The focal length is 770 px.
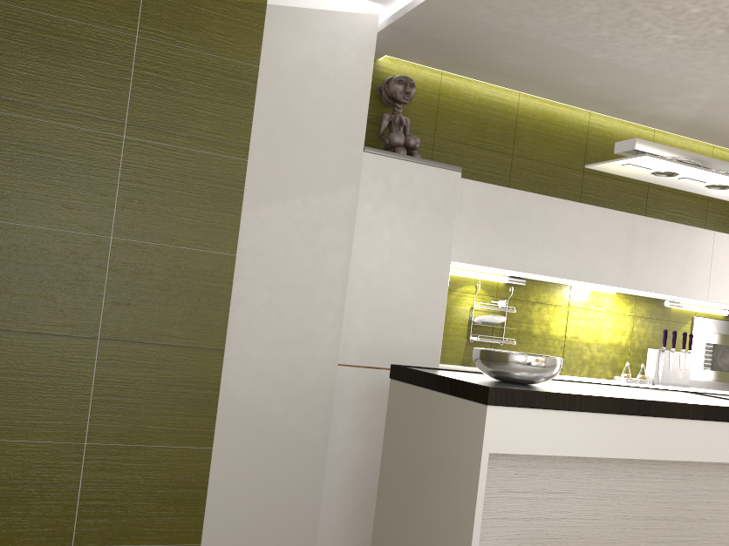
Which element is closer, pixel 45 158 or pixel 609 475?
pixel 609 475

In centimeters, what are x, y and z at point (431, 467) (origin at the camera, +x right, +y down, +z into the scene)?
(22, 64, 253)

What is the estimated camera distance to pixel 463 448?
2.37 m

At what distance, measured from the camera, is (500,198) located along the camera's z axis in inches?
160

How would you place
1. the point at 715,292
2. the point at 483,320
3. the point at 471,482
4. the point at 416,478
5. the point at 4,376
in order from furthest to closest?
the point at 715,292, the point at 483,320, the point at 4,376, the point at 416,478, the point at 471,482

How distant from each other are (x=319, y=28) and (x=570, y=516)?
2315 millimetres

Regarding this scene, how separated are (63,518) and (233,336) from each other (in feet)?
3.25

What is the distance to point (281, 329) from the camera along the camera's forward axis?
3432mm

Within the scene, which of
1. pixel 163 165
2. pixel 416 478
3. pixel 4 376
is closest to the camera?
pixel 416 478

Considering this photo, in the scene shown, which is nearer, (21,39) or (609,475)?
(609,475)

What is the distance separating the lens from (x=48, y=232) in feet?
9.97

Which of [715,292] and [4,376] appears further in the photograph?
[715,292]

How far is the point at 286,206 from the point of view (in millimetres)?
3445

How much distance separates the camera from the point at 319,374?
350cm

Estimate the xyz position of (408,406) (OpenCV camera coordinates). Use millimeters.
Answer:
(156, 473, 2725)

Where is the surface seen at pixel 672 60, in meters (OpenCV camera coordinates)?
(1.45, -1.00, 3.67)

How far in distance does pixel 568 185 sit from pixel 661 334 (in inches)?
46.8

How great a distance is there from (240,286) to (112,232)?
0.57 m

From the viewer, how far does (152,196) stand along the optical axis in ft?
10.5

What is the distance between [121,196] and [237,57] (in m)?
0.79

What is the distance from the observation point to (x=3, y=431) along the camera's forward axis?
117 inches

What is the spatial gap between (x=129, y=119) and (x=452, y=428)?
1.82m

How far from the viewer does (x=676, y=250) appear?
4576 mm
